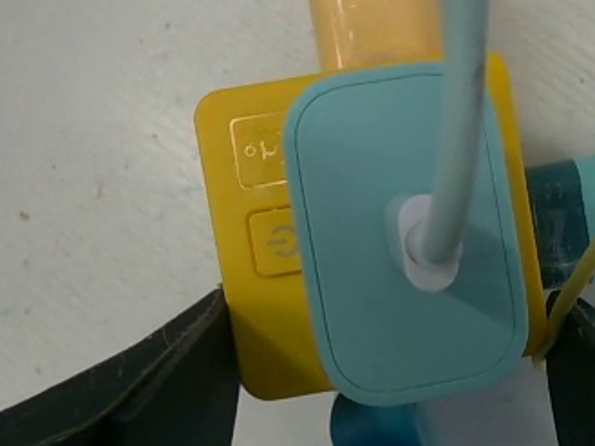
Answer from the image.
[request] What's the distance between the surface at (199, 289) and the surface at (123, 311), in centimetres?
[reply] The distance is about 3 cm.
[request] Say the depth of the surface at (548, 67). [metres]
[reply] About 0.19 m.
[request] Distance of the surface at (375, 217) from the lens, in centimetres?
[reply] Maybe 11 cm.
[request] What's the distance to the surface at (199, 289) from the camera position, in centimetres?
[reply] Looks like 23 cm.
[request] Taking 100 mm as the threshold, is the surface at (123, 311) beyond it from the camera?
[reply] yes
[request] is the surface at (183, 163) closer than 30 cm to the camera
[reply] yes
